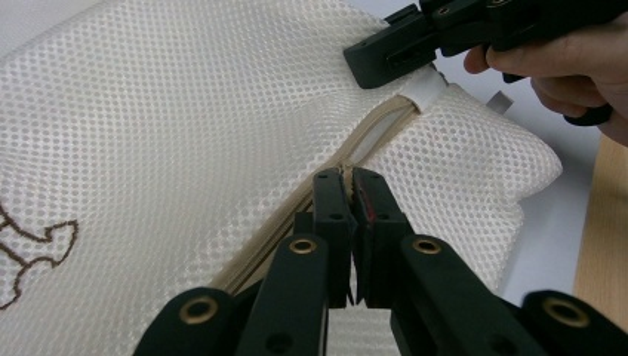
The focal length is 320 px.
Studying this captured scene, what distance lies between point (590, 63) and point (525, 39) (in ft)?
0.099

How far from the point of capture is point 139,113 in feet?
0.615

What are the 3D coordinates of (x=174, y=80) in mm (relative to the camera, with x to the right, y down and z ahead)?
(-84, -59, 193)

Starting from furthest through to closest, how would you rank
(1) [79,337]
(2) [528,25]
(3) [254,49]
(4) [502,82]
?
1. (4) [502,82]
2. (3) [254,49]
3. (2) [528,25]
4. (1) [79,337]

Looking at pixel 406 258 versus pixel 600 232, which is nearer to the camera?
pixel 406 258

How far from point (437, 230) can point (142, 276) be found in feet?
0.387

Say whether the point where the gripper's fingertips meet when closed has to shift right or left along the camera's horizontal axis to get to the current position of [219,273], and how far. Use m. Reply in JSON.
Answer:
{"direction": "left", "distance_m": 0.039}

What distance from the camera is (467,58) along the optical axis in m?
0.180

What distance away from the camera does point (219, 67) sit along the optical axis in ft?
0.632

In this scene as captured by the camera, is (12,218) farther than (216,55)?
No

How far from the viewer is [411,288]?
6.3 cm

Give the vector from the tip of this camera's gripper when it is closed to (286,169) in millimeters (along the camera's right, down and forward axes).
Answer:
(-20, -11, 15)

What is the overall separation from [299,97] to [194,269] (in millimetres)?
114

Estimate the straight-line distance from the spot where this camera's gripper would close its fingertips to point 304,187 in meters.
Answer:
0.015

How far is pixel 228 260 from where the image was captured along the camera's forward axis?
0.102 meters

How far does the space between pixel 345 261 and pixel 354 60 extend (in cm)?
11.9

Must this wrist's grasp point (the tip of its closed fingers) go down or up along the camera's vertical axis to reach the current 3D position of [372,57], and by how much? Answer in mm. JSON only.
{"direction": "up", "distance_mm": 68}

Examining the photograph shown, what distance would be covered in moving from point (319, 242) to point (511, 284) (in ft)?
0.475

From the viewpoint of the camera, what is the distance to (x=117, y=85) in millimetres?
187

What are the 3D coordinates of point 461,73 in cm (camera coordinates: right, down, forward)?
(11.5, -8.1, 24.8)

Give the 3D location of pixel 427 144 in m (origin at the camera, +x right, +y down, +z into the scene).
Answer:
(0.052, -0.015, 0.148)

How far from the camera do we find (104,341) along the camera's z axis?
0.096 m

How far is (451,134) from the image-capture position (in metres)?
0.150

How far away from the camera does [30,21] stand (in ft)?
0.754

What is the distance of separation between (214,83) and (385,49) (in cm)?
10.2

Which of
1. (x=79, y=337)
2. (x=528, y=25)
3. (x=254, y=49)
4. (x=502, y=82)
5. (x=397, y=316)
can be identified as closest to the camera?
(x=397, y=316)
